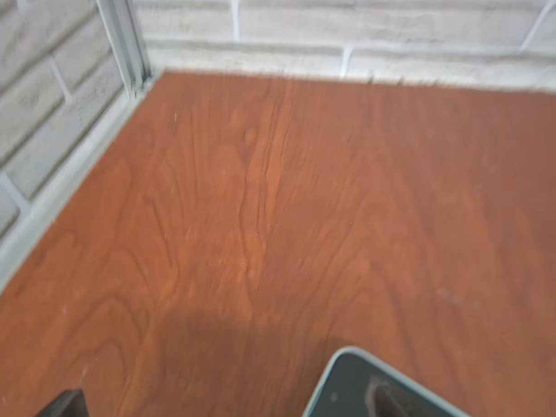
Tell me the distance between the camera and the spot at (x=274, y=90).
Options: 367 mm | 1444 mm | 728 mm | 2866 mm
367 mm
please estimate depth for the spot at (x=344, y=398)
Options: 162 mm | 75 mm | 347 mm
162 mm
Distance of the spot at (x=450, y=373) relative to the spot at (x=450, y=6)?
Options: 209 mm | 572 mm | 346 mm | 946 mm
346 mm
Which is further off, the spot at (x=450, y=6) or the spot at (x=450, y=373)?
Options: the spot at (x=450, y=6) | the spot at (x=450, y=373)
the spot at (x=450, y=6)
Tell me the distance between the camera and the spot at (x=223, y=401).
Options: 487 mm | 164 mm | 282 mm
164 mm
